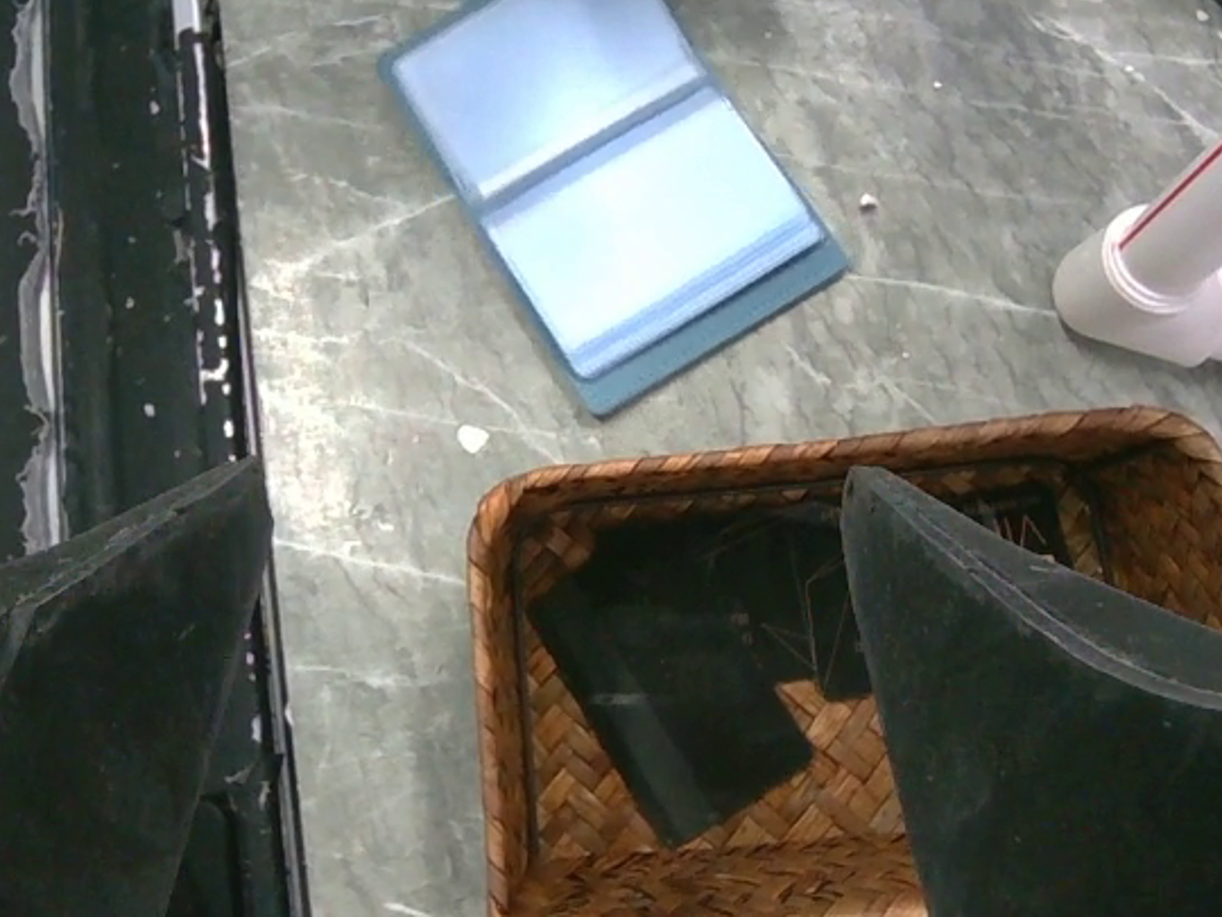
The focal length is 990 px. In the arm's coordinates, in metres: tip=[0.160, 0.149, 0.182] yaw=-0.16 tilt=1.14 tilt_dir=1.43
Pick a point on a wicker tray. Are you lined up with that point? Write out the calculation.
Wicker tray: pixel (804, 854)
Where the gripper would land if it went straight down: (603, 570)
Offset right in the picture ≈ 0.056 m
Offset up in the picture ≈ -0.080 m
Picture right, in the arm's axes = (cos(yaw), sin(yaw)) = (cos(-0.16), sin(-0.16)) = (0.987, -0.159)
Picture up, in the arm's axes = (-sin(yaw), cos(yaw)) = (0.159, 0.987)
Move = offset right × picture right + offset up × picture up = 0.056 × (0.987, -0.159) + (-0.080) × (0.159, 0.987) = (0.043, -0.088) m
Goal = tip + move = (0.160, 0.149) + (0.043, -0.088) = (0.203, 0.061) m
Distance to move = √(0.043² + (-0.088)²) = 0.098 m
Lined up (within 0.02 m)? 0.098 ≥ 0.02, so no
